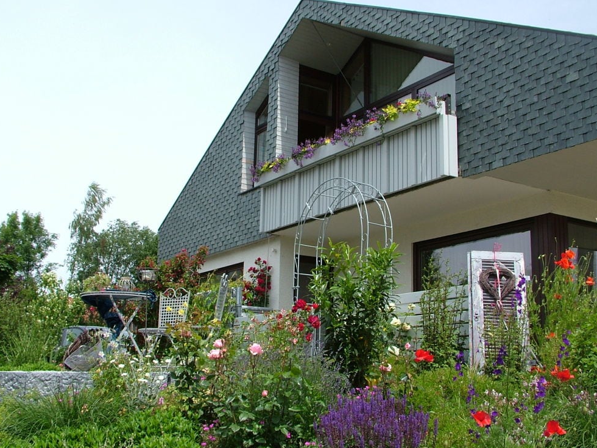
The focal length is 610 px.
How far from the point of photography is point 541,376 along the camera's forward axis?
396cm

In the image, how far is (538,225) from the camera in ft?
25.9

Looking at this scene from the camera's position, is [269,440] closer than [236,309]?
Yes

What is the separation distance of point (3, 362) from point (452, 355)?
5289 millimetres

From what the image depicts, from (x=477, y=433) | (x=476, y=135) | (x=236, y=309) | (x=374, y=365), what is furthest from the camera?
(x=236, y=309)

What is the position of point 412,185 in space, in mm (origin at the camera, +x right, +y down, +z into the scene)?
(1480, -499, 7909)

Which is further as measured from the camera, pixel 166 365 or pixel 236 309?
pixel 236 309

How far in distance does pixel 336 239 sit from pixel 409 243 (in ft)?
6.36

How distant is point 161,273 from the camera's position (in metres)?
12.8

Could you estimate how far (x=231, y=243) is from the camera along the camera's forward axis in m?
12.4

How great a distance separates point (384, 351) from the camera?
549 centimetres

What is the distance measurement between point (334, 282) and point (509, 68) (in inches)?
135

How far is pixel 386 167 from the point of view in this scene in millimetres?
8472

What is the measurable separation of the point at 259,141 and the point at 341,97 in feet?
6.35

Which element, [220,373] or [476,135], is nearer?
[220,373]

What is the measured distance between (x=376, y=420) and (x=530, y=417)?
2.88 ft

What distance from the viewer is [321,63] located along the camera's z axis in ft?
38.8

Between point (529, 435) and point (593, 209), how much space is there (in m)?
5.90

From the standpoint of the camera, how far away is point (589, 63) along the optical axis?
629 centimetres

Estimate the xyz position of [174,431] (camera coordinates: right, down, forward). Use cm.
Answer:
(-84, 141, 412)

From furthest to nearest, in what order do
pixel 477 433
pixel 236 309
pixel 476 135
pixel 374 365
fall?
pixel 236 309, pixel 476 135, pixel 374 365, pixel 477 433

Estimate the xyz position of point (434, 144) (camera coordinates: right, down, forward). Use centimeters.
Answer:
(171, -99, 763)

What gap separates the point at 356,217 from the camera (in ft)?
31.7
